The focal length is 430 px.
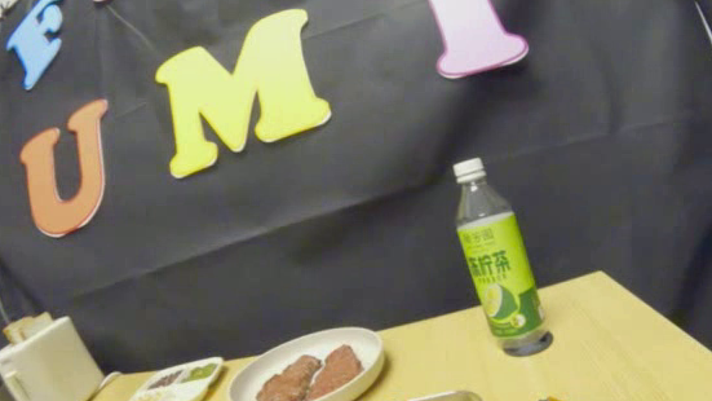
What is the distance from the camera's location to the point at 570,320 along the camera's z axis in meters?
0.386

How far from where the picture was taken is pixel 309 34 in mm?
764

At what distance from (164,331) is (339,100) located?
60.1cm

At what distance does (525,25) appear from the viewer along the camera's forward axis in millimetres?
640

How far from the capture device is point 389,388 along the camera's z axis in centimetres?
37.8

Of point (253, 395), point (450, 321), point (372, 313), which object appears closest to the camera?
point (253, 395)

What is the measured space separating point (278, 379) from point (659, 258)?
0.644 meters

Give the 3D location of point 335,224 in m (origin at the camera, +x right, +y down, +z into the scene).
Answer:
(-0.037, 0.046, 0.727)

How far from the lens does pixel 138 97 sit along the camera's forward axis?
0.788 metres

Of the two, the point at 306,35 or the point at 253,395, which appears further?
the point at 306,35

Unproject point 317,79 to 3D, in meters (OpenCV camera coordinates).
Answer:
(-0.083, -0.256, 0.753)

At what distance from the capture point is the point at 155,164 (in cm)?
77.8

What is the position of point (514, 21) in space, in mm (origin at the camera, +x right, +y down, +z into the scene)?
(258, -376, 645)

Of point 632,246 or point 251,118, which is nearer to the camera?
point 632,246

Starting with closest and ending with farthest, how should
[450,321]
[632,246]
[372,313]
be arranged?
1. [450,321]
2. [632,246]
3. [372,313]

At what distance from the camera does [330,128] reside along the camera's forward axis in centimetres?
73.9

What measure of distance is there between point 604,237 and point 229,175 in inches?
27.29

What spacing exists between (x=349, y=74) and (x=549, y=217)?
459mm

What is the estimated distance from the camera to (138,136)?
77.8 cm

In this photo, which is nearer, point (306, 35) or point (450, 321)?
point (450, 321)

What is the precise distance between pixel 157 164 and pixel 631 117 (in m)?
0.893

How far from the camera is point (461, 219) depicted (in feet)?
1.296

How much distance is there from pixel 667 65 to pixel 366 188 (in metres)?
0.600
